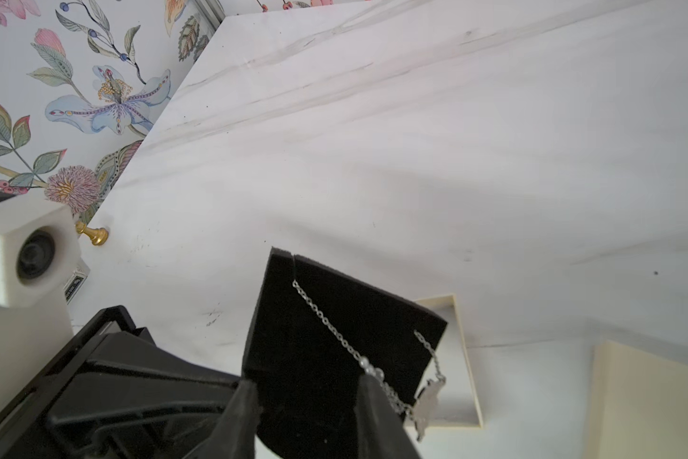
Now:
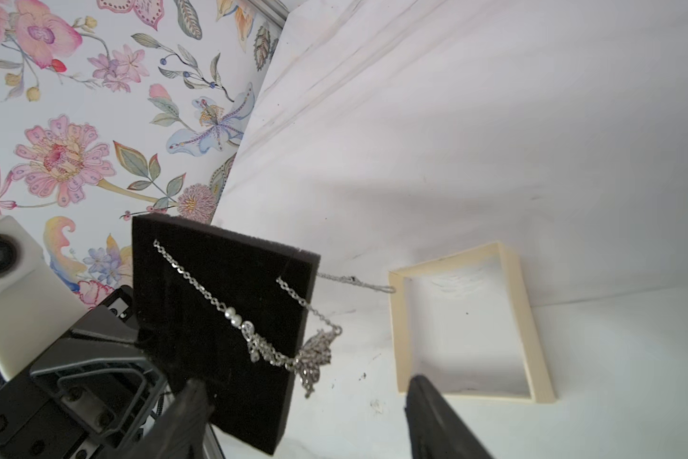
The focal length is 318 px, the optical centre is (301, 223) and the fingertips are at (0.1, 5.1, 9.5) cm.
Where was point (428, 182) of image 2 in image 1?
[378, 228]
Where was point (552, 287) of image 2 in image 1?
[480, 333]
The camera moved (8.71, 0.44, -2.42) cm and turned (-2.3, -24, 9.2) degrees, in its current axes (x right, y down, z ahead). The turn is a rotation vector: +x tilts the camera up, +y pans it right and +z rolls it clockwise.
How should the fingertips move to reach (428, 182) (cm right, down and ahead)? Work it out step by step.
In image 1: (378, 228)
Lens distortion: small
With the camera's turn undone = (378, 228) rotated by (2.3, 24, -9.2) degrees = (544, 187)
Disparity in x = 544 - 428 = 116 px
Pixels from centre = 544 - 301 = 243 px
Depth = (focal length × move right - pixels from centre × move ahead) / disparity = (318 × 8.71 - 243 × (-2.42)) / 116 = (2769.78 - (-588.06)) / 116 = 3357.84 / 116 = 28.9 cm
Right of the camera ≈ 11.6 cm
Down from the camera ≈ -3.5 cm
From the fingertips = (right, down, depth) - fingertips = (11.6, -3.5, 28.9) - (0.1, 5.1, 9.5) = (11.5, -8.6, 19.4) cm
Would closing now pinch that exact spot? no
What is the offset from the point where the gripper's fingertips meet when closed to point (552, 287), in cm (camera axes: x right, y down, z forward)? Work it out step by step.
In image 1: (480, 333)
Lens distortion: small
With the camera's turn undone = (480, 333) rotated by (2.3, 24, -9.2) degrees = (749, 310)
Disparity in x = 749 - 552 = 197 px
Pixels from centre = 749 - 301 = 448 px
Depth = (focal length × move right - pixels from centre × move ahead) / disparity = (318 × 8.71 - 448 × (-2.42)) / 197 = (2769.78 - (-1084.16)) / 197 = 3853.94 / 197 = 19.6 cm
Right of the camera ≈ 15.5 cm
Down from the camera ≈ 3.6 cm
From the fingertips = (right, down, depth) - fingertips = (15.5, 3.6, 19.6) - (0.1, 5.1, 9.5) = (15.4, -1.5, 10.1) cm
Would closing now pinch that exact spot? no
